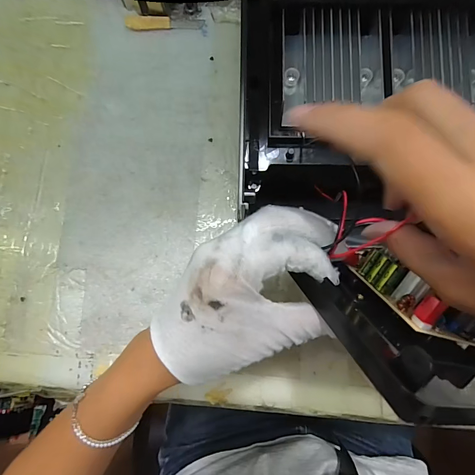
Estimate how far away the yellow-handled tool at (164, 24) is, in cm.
34.9
